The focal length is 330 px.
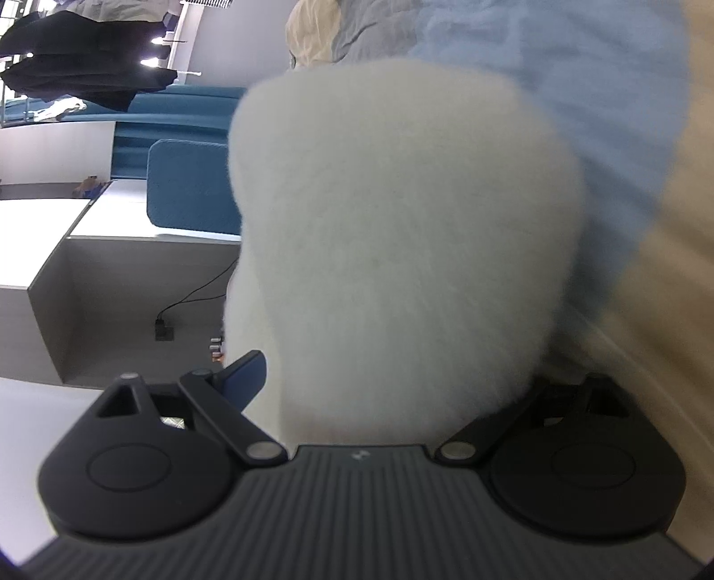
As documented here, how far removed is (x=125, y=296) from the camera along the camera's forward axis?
1137 millimetres

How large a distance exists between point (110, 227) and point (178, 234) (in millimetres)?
322

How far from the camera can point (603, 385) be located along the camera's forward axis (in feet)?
0.23

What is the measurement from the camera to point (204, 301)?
1286 millimetres

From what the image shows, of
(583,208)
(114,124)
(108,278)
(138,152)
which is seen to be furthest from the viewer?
(138,152)

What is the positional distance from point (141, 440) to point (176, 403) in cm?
2.4

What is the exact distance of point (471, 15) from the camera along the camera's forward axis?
0.355ft

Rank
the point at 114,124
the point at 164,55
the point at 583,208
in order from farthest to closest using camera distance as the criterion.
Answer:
1. the point at 114,124
2. the point at 164,55
3. the point at 583,208

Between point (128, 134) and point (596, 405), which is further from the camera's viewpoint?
point (128, 134)

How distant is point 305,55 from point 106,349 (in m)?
1.36

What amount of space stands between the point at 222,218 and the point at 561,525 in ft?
4.25

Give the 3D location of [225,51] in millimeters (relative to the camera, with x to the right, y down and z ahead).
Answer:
(-781, -1278, 1433)

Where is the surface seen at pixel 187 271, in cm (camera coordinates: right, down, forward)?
(-71.2, -2.7, 120.4)

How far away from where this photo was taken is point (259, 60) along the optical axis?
1.54 m

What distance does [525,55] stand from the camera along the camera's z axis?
8.8 cm

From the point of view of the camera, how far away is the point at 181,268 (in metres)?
1.19

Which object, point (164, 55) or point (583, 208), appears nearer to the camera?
point (583, 208)

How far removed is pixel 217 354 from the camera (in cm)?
122.1

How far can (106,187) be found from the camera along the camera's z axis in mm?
1338

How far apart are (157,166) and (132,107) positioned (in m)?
0.81

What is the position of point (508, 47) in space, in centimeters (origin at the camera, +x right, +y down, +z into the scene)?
(5.5, -8.7, 9.5)

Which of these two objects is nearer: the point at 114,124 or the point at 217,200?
the point at 217,200

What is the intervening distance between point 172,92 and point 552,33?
6.417ft
